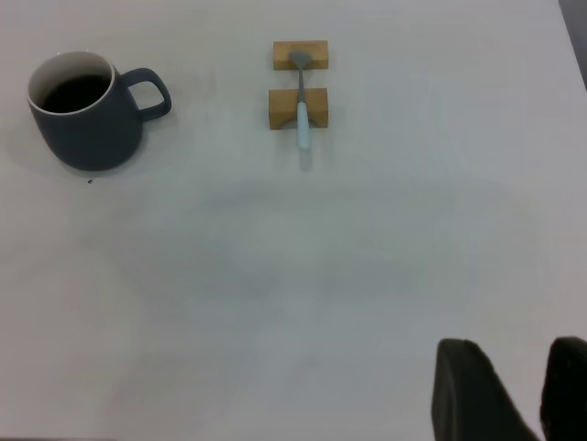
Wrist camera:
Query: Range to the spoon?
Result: Roughly 0.555 m.
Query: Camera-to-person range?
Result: Person not found.
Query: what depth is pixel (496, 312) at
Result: Roughly 0.487 m.
